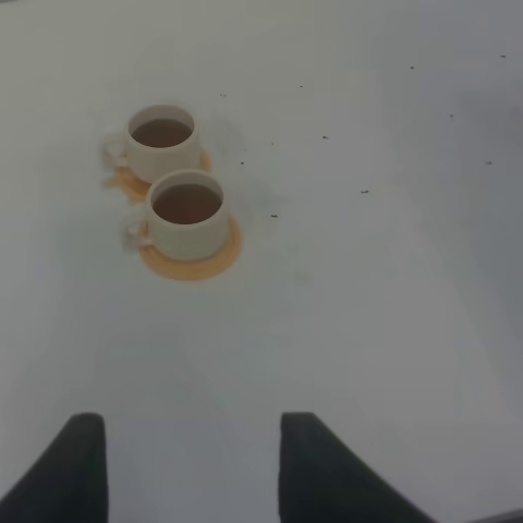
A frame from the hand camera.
the round orange coaster at (199, 269) lateral offset ... 0.9cm right
